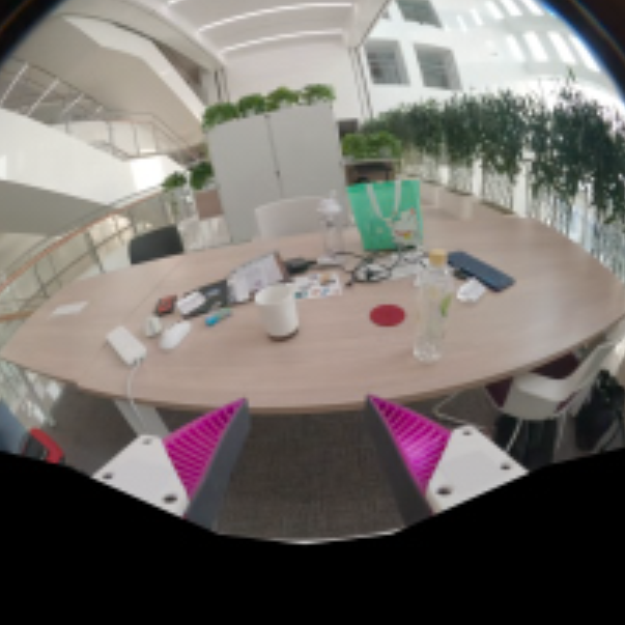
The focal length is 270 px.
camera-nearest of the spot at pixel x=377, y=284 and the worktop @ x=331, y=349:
worktop @ x=331, y=349
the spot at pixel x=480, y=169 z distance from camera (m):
2.63
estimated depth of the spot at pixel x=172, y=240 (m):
1.70
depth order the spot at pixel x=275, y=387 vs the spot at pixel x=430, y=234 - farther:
spot at pixel x=430, y=234
